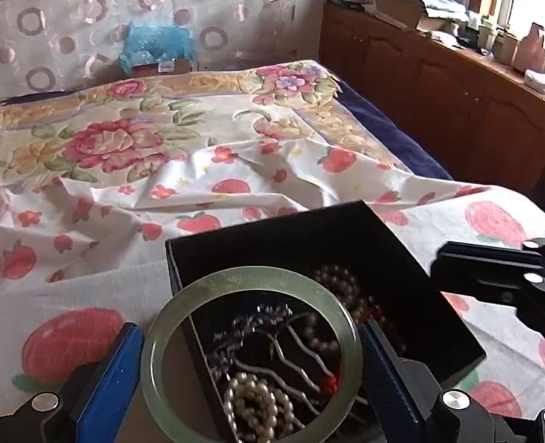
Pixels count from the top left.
Say how far the wooden cabinet at pixel (462, 104) is from the black jewelry box at pixel (312, 232).

141.7 cm.

Say the depth of the black jewelry box at pixel (312, 232).

23.0 cm.

The spot at (500, 134) closer than the spot at (158, 161)?

Nope.

Estimate the true distance between the spot at (307, 140) and the spot at (384, 247).

65.4 cm.

Measure the spot at (158, 161) to the spot at (313, 381), straight line.

74.5 cm.

What depth would a depth sensor at the camera report for the wooden cabinet at pixel (462, 104)?

132.5 cm.

Which is farther away in this picture, the spot at (217, 38) or the spot at (384, 247)?

The spot at (217, 38).

